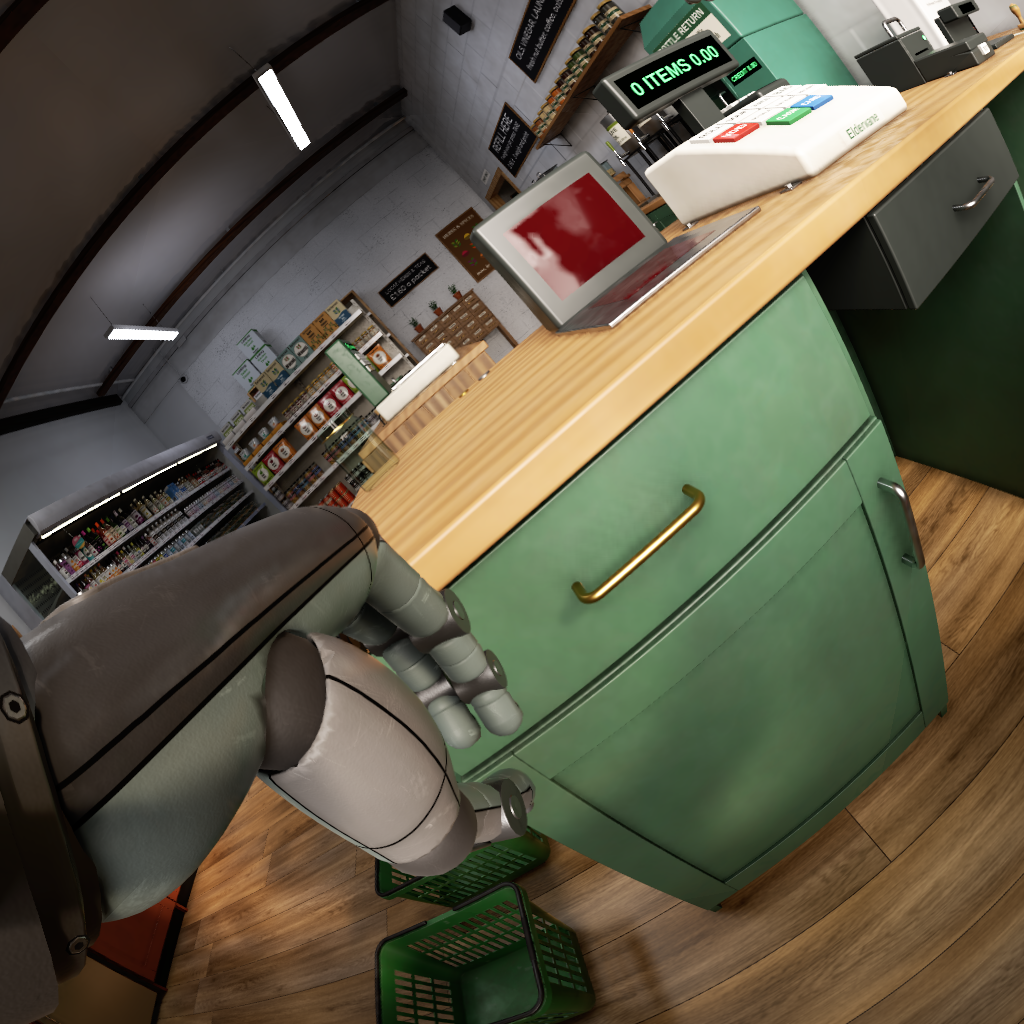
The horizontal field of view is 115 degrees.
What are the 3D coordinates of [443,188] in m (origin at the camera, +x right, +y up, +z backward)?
(-0.912, 4.308, -5.826)

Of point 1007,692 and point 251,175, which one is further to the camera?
point 251,175

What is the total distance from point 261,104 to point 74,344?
3.068 metres

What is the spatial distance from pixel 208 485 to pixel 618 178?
5.617 meters

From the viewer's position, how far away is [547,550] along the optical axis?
0.394 meters

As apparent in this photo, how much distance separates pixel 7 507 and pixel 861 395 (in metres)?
5.502

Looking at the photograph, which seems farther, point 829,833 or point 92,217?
point 92,217

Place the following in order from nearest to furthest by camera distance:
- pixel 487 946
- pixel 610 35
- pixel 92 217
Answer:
pixel 487 946 < pixel 610 35 < pixel 92 217

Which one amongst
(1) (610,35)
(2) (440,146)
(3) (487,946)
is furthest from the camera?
(2) (440,146)

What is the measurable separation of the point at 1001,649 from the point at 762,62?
185.9 cm

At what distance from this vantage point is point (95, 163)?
7.044 feet

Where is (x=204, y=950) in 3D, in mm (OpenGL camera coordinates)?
(-1463, -2087, -1467)

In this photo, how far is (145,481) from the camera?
4275 mm

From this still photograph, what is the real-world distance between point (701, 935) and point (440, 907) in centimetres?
76.2

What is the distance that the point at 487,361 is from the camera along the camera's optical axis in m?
1.980

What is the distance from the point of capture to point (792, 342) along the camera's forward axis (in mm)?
377

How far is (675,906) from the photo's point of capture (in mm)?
761

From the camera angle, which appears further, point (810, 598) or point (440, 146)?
point (440, 146)

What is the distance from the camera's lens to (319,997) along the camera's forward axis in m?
0.997

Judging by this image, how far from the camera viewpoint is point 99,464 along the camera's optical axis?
459.3 cm

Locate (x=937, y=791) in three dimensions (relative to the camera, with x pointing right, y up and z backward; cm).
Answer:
(73.8, -48.5, -57.1)

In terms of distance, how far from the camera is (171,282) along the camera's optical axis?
15.304 ft

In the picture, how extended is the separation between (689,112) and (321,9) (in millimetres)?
4158
